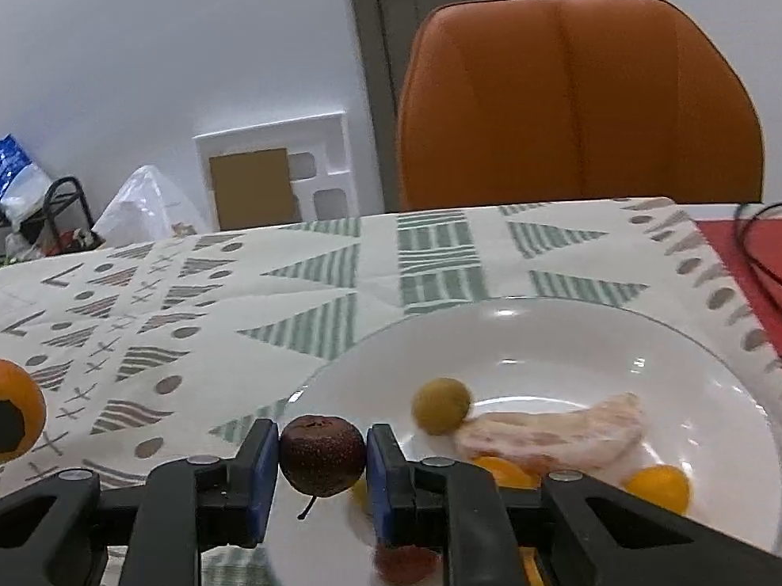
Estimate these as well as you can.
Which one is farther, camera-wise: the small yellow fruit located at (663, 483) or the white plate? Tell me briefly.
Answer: The white plate lies farther out.
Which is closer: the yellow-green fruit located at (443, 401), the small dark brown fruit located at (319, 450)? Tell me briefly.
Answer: The small dark brown fruit is the nearer one.
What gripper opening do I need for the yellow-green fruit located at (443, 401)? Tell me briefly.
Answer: Somewhere near 1.1 inches.
